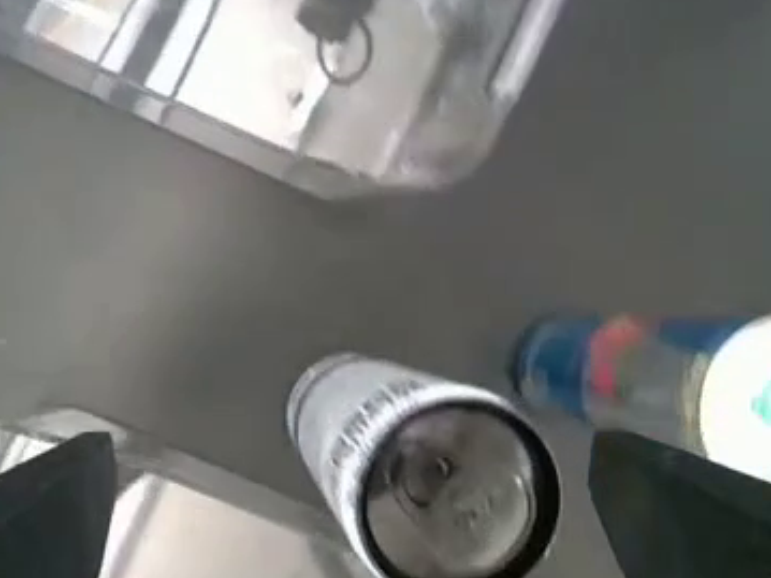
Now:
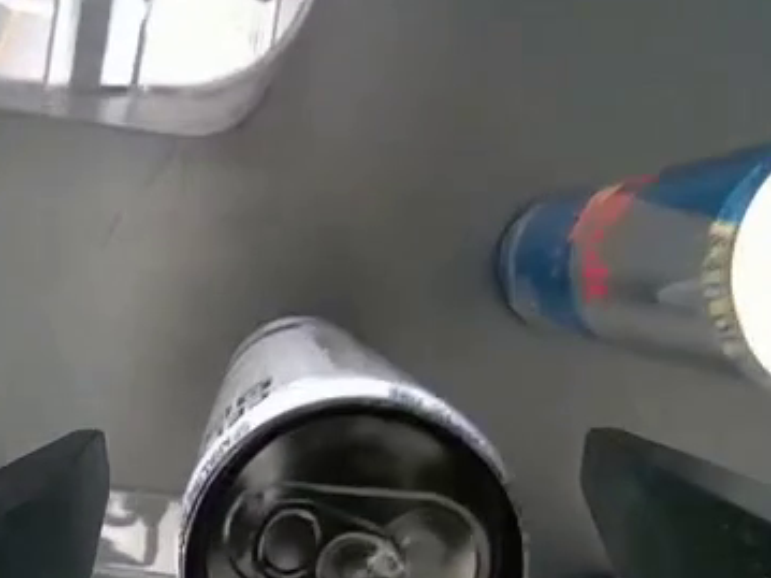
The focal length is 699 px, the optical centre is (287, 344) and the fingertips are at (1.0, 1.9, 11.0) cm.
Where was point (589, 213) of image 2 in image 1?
[604, 335]
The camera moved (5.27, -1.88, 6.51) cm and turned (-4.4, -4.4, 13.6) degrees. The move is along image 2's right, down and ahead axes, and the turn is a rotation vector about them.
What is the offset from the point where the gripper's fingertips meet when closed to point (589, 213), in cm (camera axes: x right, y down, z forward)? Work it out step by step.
Match in image 1: (604, 335)
Lens distortion: small
Corrected for the turn = (604, 335) rotated by (4.4, 4.4, -13.6) degrees = (655, 196)
Shift in x = 655 - 589 = 66 px
Pixels from centre = 655 - 287 = 368 px
Depth = (focal length × move right - pixels from centre × move ahead) / shift = (699 × 5.27 - 368 × 6.51) / 66 = (3683.73 - 2395.68) / 66 = 1288.05 / 66 = 19.5 cm
Right of the camera = (x - centre x) × depth / focal length = (589 - 287) × 19.5 / 699 = 8.4 cm
Down from the camera = (y - centre y) × depth / focal length = (213 - 344) × 19.5 / 699 = -3.7 cm
From the fingertips = (right, down, depth) - fingertips = (8.4, -3.7, 19.5) - (1.0, 1.9, 11.0) = (7.4, -5.6, 8.5) cm
Between the fingers? no
